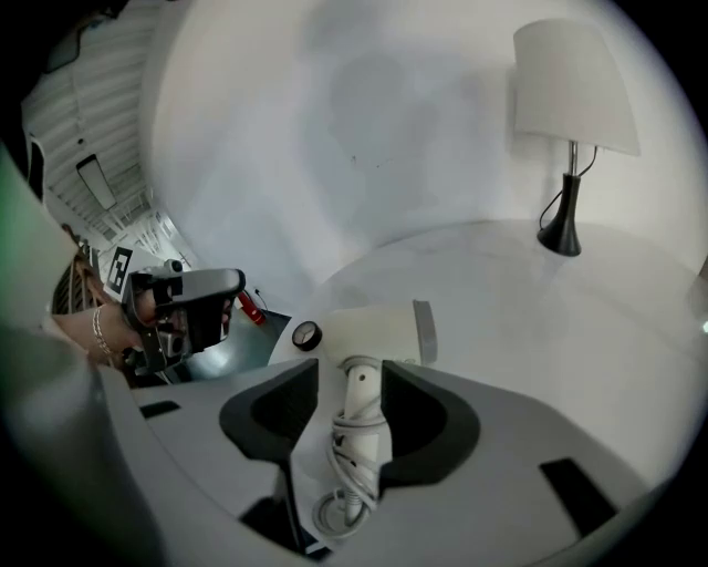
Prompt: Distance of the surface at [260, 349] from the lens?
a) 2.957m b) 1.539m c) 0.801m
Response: b)

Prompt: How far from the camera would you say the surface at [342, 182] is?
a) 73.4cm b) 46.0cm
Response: b)

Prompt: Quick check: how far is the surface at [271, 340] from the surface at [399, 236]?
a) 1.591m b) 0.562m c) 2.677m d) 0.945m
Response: a)

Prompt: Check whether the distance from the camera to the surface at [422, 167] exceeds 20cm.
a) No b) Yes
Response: b)

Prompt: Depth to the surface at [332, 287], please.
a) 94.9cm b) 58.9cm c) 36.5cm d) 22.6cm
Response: c)

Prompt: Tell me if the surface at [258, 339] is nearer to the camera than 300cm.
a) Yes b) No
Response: a)

